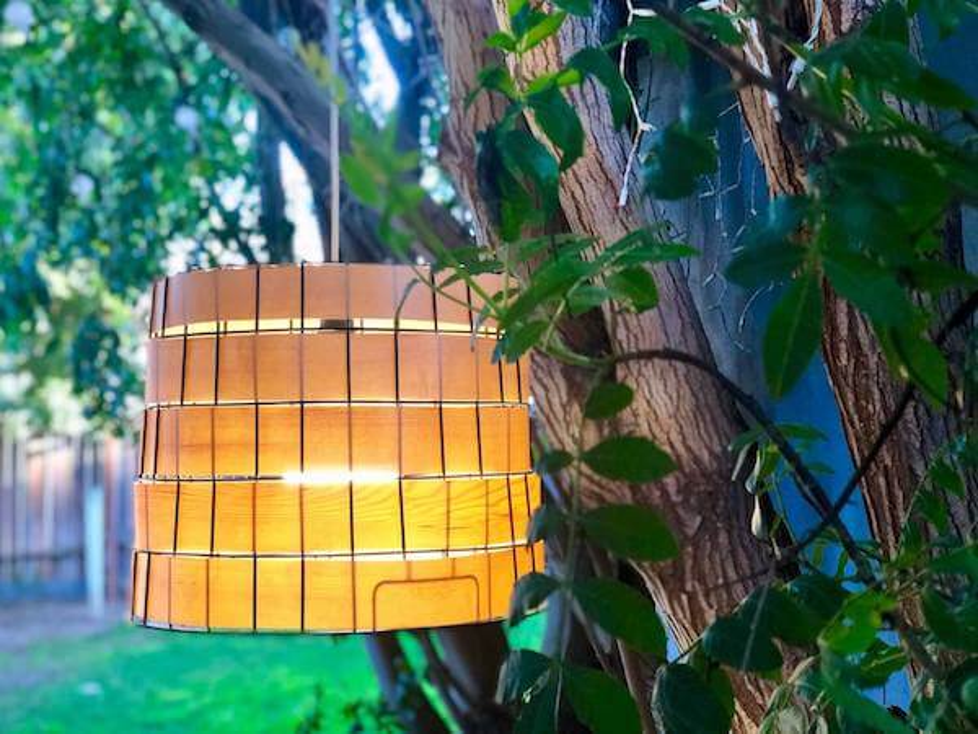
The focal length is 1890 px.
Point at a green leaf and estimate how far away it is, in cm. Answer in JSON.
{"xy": [792, 333], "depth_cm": 121.3}
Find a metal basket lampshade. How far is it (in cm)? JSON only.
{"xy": [328, 454], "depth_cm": 196.3}
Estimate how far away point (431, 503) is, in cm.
196.8
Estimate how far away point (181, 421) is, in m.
2.013
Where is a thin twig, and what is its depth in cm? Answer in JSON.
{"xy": [889, 426], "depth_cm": 133.9}
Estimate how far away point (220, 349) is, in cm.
199.9
